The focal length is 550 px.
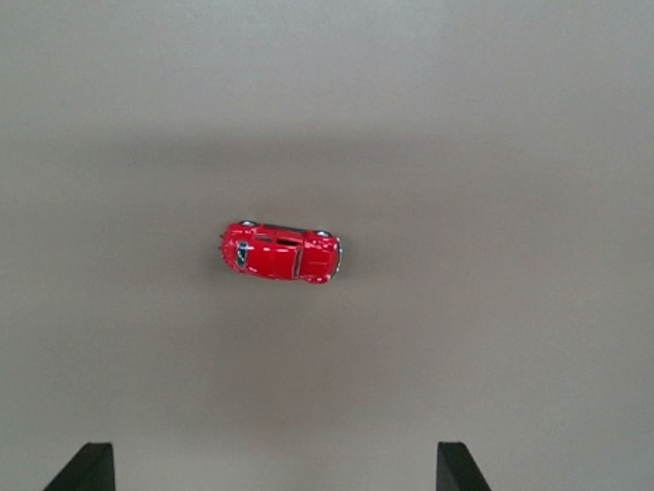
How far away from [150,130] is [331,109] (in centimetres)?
14.3

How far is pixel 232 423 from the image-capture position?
516 millimetres

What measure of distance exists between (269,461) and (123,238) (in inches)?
10.12

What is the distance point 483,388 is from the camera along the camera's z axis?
510 mm

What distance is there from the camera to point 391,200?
45.2cm

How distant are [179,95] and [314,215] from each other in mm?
142

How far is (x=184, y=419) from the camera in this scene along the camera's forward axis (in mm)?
512

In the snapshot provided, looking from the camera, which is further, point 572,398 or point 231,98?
point 572,398

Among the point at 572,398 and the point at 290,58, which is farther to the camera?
the point at 572,398

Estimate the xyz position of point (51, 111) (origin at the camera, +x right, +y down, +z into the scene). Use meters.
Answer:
(-0.213, -0.104, 0.416)

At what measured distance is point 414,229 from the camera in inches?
18.14

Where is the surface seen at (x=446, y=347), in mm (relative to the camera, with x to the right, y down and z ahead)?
(107, 92, 497)

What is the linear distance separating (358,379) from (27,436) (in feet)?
1.04

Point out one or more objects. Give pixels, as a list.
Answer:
- beetle (280, 253)

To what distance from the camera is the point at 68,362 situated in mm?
486

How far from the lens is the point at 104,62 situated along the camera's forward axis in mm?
408

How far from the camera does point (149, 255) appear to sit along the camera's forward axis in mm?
460
